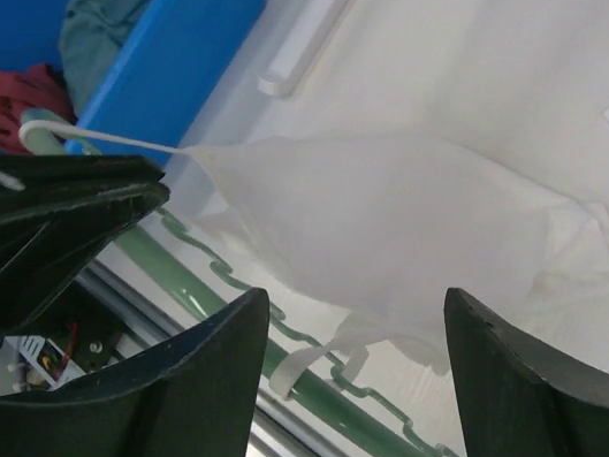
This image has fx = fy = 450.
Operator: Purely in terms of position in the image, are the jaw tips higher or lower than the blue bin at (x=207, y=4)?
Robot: lower
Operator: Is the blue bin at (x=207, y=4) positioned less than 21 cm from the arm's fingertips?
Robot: no
